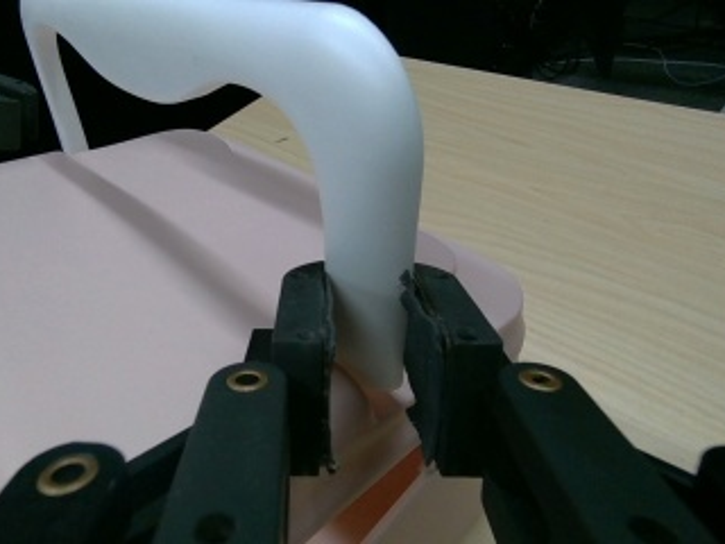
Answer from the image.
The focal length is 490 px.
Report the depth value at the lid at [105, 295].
12.6 cm or so.
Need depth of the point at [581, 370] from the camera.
Looks like 30.5 cm.
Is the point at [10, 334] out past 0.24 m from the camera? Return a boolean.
false
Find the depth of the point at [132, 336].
Close to 10.9 cm.
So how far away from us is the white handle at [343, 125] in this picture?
Close to 8.0 cm.
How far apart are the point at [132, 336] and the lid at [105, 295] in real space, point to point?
Somewhere around 2.5 cm.
